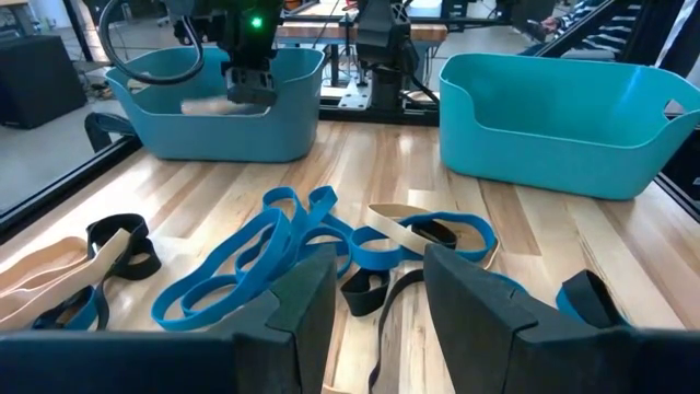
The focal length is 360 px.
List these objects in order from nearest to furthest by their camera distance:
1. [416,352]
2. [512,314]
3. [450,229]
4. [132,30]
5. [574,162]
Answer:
[512,314]
[416,352]
[450,229]
[574,162]
[132,30]

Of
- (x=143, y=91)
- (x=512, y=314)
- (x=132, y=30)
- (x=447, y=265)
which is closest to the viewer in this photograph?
(x=512, y=314)

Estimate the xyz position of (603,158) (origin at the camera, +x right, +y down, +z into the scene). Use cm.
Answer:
(27.6, -4.7, 38.6)

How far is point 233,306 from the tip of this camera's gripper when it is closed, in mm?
200

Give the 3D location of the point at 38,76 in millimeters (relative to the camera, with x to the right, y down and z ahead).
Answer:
(-2504, -993, 2802)

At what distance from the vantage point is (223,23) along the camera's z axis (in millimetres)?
373

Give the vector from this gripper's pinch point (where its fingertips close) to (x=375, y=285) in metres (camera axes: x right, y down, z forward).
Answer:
(0.010, 0.053, 0.193)

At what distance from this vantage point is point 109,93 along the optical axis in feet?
11.508

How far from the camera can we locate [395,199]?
1.395 ft

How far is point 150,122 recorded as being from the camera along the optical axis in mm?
455

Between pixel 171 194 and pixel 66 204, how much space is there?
0.119 m

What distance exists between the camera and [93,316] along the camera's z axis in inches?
10.96

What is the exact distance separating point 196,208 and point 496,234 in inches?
13.17

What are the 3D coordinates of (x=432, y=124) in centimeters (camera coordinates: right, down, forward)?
(13.7, -13.0, 60.6)

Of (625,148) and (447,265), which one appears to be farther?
(625,148)

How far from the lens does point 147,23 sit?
5351mm

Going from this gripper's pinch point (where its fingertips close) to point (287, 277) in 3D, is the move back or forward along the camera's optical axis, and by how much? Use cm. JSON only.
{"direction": "back", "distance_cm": 2.9}

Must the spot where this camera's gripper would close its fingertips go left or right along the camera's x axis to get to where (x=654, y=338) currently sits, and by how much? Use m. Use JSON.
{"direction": "right", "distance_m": 0.021}

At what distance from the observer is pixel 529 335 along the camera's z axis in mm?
57

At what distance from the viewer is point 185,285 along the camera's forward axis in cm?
30.1

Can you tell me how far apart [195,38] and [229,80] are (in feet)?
0.178

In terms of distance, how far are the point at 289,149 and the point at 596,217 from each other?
381 millimetres

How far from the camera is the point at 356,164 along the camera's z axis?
1.624 feet

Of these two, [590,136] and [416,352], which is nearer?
[416,352]

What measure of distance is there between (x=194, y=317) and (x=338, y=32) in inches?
60.22

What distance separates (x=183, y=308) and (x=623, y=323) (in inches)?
13.32
